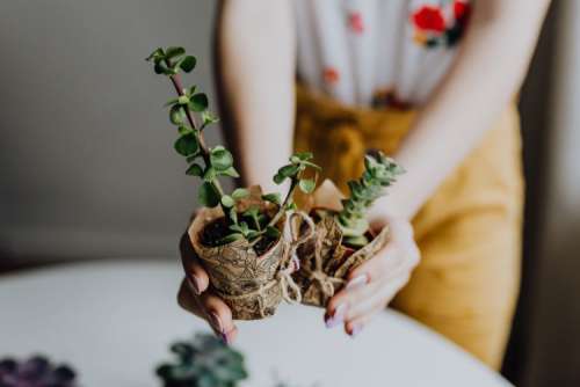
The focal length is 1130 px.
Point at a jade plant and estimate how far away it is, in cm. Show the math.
Pixel: (220, 158)
Opposite edges: (151, 53), (276, 236)
Apparent size = sqrt((276 - 151)^2 + (236 - 53)^2) = 222 px
Actual size ≈ 16.4 cm
Distance from the camera = focal length * actual size / apparent size = 1130 * 16.4 / 222 = 83.5 cm
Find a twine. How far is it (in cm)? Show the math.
Pixel: (284, 270)
Opposite edges: (260, 315), (311, 219)
Apparent size = sqrt((311 - 260)^2 + (315 - 219)^2) = 109 px
Actual size ≈ 9.2 cm
Distance from the camera = focal length * actual size / apparent size = 1130 * 9.2 / 109 = 95.4 cm
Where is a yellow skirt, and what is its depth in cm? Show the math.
Pixel: (443, 224)
Opposite edges: (299, 87), (510, 323)
Apparent size = sqrt((510 - 299)^2 + (323 - 87)^2) = 317 px
Actual size ≈ 44.5 cm
Distance from the camera = focal length * actual size / apparent size = 1130 * 44.5 / 317 = 158.6 cm
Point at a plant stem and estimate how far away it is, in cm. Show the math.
Pixel: (194, 126)
Opposite edges: (167, 59), (226, 213)
Apparent size = sqrt((226 - 167)^2 + (213 - 59)^2) = 165 px
Actual size ≈ 11.7 cm
Distance from the camera = focal length * actual size / apparent size = 1130 * 11.7 / 165 = 80.1 cm
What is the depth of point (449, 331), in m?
1.623
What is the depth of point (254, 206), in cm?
91.9
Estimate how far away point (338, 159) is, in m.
1.546
